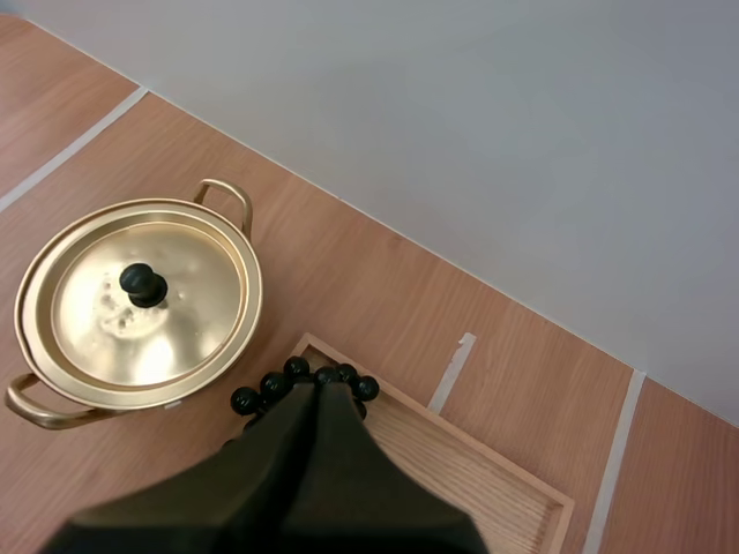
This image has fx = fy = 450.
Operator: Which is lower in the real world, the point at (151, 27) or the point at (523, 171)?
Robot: the point at (151, 27)
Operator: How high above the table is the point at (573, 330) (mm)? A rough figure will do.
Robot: about 0 millimeters
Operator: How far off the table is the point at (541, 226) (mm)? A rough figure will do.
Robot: about 112 millimeters
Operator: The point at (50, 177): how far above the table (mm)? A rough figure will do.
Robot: about 0 millimeters
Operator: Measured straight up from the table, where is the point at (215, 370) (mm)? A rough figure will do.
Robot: about 72 millimeters
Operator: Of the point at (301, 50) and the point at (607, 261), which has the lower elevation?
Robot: the point at (607, 261)
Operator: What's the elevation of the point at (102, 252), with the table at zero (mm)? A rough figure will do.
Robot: about 69 millimeters
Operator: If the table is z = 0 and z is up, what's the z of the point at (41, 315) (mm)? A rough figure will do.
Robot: about 70 millimeters
